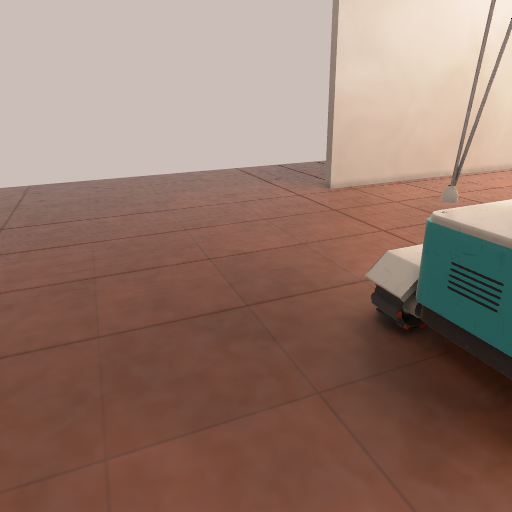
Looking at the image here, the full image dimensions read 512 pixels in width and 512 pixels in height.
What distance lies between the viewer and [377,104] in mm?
1896

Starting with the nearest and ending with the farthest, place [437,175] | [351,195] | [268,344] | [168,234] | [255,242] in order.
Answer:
1. [268,344]
2. [255,242]
3. [168,234]
4. [351,195]
5. [437,175]

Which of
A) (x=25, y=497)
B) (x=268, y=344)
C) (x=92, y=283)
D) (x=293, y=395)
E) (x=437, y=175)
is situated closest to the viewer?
(x=25, y=497)

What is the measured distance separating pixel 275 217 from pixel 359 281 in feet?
1.981

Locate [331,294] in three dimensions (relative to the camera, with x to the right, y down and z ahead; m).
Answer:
(0.171, 0.087, 0.899)

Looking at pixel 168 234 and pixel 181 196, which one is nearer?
pixel 168 234

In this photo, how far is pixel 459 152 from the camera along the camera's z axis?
0.683 metres

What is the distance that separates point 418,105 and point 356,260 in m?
1.299

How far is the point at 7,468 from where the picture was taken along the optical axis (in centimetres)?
48.5

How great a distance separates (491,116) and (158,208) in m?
1.875

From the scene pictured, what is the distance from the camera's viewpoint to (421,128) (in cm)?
203.9

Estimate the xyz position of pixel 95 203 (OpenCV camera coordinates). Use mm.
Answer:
(-716, -234, 1773)

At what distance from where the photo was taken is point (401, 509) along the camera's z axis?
42.6 centimetres

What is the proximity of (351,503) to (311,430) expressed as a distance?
108mm

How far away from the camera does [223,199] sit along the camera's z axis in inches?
70.54

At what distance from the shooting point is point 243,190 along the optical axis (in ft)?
6.438

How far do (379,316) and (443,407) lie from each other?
0.843 feet

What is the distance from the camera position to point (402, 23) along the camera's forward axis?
1806mm

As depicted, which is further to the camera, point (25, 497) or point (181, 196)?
point (181, 196)

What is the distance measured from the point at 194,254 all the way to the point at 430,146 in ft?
5.123

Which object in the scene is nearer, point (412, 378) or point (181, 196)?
point (412, 378)

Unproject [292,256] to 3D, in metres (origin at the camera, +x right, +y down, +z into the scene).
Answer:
(0.103, 0.001, 1.122)

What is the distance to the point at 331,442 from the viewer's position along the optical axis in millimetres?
511
